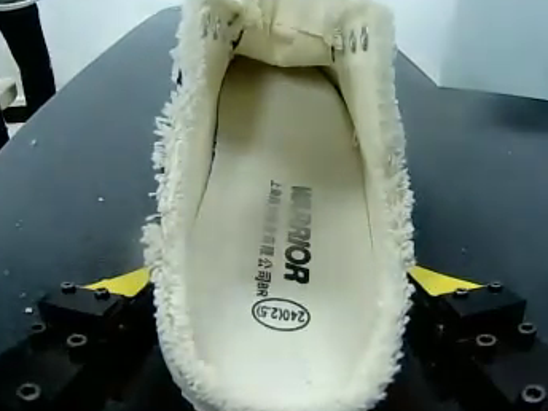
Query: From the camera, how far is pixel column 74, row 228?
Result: about 14.9 centimetres
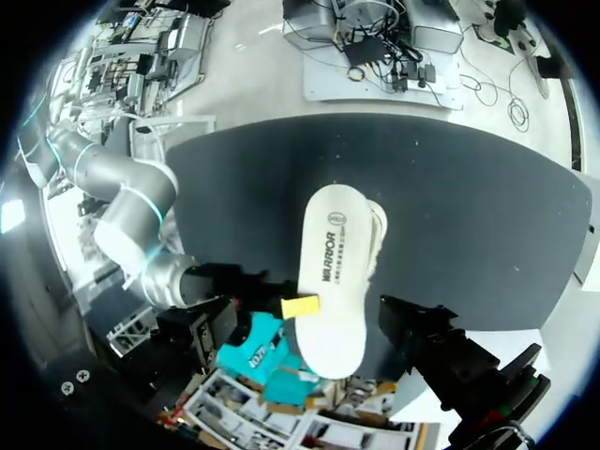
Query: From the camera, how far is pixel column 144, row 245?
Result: about 22.5 centimetres
